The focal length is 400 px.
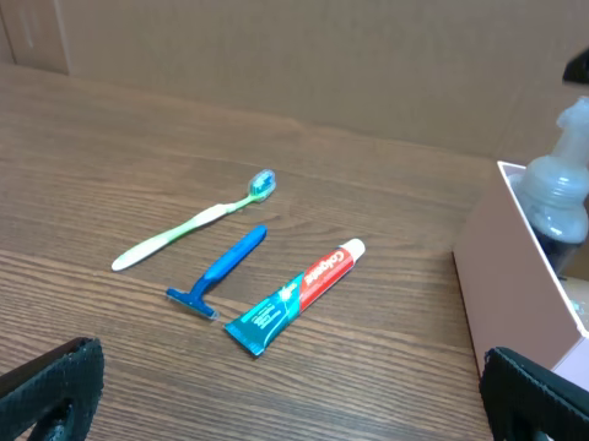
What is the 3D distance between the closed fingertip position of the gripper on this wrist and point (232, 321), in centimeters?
19.6

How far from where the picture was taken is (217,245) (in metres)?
0.357

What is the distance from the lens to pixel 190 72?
59.5cm

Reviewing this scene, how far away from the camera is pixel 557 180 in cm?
27.3

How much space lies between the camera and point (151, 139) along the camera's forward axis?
50.0 cm

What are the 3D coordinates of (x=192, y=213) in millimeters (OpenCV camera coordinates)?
(-100, -6, 389)

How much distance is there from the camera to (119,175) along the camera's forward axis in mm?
424

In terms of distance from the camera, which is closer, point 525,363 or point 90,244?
point 525,363

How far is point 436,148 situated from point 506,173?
27.2cm

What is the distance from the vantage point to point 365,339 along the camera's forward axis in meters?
0.296

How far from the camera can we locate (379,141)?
58.9 centimetres

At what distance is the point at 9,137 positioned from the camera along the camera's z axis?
45.5cm

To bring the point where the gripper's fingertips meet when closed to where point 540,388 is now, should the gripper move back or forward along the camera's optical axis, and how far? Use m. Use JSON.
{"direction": "back", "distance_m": 0.021}

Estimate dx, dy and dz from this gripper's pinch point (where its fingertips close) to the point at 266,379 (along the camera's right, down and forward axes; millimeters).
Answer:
(-16, 70, 165)

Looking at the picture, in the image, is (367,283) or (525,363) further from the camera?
(367,283)

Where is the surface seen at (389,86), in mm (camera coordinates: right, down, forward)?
(134, -189, 561)

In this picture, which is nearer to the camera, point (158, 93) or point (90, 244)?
point (90, 244)

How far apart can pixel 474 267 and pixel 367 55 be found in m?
0.338

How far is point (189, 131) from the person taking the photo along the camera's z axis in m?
0.530

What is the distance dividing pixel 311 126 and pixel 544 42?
0.317 meters

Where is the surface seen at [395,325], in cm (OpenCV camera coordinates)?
(7.9, 8.2, 31.3)

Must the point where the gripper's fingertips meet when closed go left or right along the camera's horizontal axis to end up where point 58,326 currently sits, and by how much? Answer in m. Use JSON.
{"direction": "left", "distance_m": 0.159}

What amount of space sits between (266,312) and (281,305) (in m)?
0.012

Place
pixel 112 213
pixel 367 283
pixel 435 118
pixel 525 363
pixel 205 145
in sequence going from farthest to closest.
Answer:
pixel 435 118 → pixel 205 145 → pixel 112 213 → pixel 367 283 → pixel 525 363

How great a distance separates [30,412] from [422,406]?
0.811ft

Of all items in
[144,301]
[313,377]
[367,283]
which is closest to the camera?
[313,377]

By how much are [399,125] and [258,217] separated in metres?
0.304
